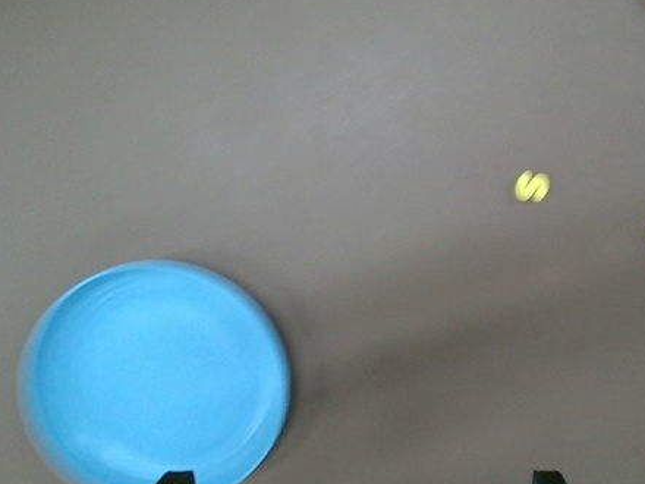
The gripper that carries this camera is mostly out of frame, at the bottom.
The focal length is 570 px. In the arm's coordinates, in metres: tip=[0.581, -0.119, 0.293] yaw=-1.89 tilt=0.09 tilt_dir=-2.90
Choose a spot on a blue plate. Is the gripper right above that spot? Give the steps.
Blue plate: at (154, 370)
Going straight down, the gripper lands at: (370, 282)
Error right in the image ~ -0.174 m
Error up in the image ~ -0.065 m
Image right, in the arm's axes = (cos(yaw), sin(yaw)) = (cos(-1.89), sin(-1.89)) = (-0.314, -0.949)
Image up, in the arm's axes = (-sin(yaw), cos(yaw)) = (0.949, -0.314)
Move = error right * image right + error up * image up = -0.174 * (-0.314, -0.949) + (-0.065) * (0.949, -0.314) = (-0.007, 0.186) m
Target = tip + move = (0.581, -0.119) + (-0.007, 0.186) = (0.574, 0.067) m
Length of the move = sqrt((-0.007)**2 + 0.186**2) = 0.186 m
Lined up (within 0.02 m)? 0.186 >= 0.02, so no
